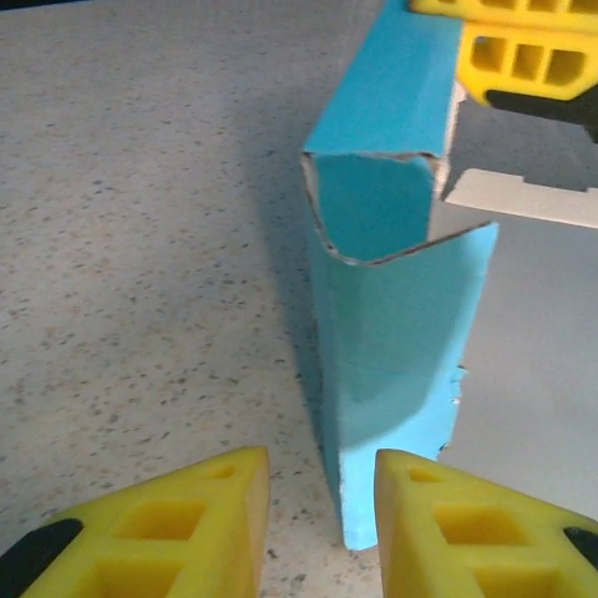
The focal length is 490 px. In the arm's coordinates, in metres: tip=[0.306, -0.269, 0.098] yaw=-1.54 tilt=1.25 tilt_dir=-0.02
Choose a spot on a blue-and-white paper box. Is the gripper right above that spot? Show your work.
Blue-and-white paper box: at (396, 336)
Spot straight below the gripper: (280, 589)
Offset right in the picture: about 0.011 m
Offset up in the picture: about 0.017 m
Picture right, in the arm's axes = (cos(yaw), sin(yaw)) = (cos(-1.54), sin(-1.54)) = (0.031, -1.000)
Picture up, in the arm's axes = (-sin(yaw), cos(yaw)) = (1.000, 0.031)
Move = offset right * picture right + offset up * picture up = 0.011 * (0.031, -1.000) + 0.017 * (1.000, 0.031) = (0.017, -0.010) m
Target = tip + move = (0.306, -0.269) + (0.017, -0.010) = (0.323, -0.279) m
Distance to move = sqrt(0.017^2 + (-0.010)^2) = 0.01972 m
Lined up (within 0.02 m)? 0.01972 < 0.02, so yes
